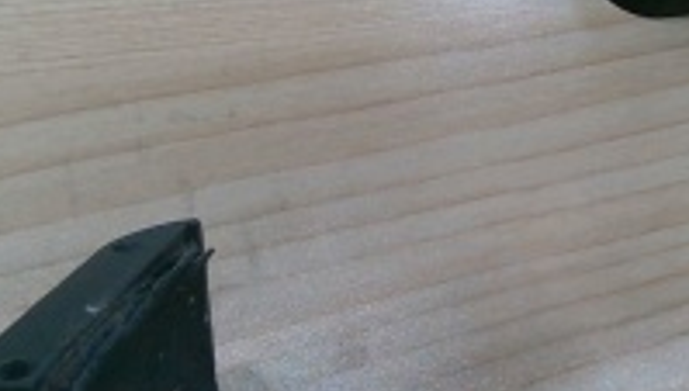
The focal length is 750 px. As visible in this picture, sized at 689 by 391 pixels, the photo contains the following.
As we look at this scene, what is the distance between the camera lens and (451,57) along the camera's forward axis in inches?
6.59

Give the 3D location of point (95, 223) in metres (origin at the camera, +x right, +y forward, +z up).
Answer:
(-0.044, 0.140, -0.005)

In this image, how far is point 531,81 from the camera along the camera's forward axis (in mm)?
166

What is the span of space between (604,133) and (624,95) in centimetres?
1.3

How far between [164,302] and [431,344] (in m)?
0.06

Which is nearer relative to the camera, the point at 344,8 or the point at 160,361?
the point at 160,361

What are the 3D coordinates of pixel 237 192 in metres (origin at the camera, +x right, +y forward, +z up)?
(-0.020, 0.145, 0.001)

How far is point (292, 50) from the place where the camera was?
0.541ft

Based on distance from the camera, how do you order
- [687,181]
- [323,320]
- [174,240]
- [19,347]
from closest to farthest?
[19,347]
[174,240]
[323,320]
[687,181]

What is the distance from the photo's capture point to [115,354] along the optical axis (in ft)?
0.24

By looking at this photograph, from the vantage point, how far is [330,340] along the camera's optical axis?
0.431 ft

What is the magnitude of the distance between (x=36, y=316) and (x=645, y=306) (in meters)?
0.11

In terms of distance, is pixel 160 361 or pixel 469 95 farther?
pixel 469 95

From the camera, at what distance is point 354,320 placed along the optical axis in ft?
0.44

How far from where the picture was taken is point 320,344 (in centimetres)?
13.1

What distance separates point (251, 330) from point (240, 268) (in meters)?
0.01

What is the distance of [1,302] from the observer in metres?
0.13

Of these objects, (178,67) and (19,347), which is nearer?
(19,347)

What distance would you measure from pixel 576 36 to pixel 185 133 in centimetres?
9.2

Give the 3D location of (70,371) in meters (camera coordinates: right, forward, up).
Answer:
(-0.023, 0.068, -0.015)

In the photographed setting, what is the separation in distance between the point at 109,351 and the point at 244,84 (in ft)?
0.31

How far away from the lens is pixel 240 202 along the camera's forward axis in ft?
0.47

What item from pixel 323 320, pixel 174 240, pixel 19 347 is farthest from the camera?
pixel 323 320
